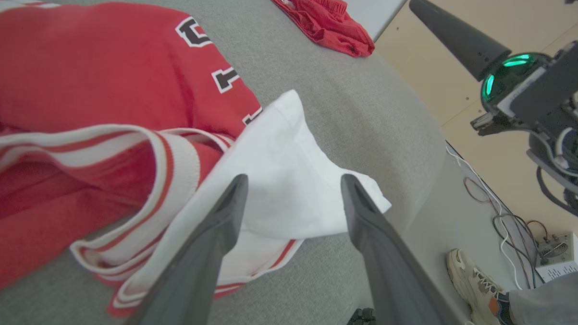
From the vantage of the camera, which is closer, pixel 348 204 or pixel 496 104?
pixel 348 204

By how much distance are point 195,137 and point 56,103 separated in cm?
6.3

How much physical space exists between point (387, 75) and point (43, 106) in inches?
17.91

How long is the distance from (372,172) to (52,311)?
263 mm

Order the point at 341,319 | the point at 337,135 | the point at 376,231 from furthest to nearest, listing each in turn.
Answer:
the point at 337,135, the point at 341,319, the point at 376,231

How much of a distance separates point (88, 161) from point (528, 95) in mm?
231

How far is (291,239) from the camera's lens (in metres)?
0.141

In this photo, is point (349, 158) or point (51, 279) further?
point (349, 158)

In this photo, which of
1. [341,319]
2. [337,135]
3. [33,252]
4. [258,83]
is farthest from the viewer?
[337,135]

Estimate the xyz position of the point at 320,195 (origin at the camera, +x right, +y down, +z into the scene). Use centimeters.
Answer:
(1.8, 2.0, 14.3)

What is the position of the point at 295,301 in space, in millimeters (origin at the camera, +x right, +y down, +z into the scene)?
(4, 99, 167)

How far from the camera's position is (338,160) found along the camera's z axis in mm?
243

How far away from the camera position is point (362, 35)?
0.390 metres

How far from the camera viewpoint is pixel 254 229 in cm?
12.8

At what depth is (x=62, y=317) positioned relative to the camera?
104mm

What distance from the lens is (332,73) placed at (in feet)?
1.052

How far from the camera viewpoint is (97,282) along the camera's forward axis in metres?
0.116

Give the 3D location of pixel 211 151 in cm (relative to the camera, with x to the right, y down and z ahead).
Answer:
(-3.8, -0.5, 11.4)

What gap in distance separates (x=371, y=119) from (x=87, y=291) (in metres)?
0.315

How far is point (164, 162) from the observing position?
91mm

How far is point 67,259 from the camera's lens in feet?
0.370

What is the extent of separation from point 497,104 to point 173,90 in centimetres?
20.0

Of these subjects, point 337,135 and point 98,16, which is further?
point 337,135
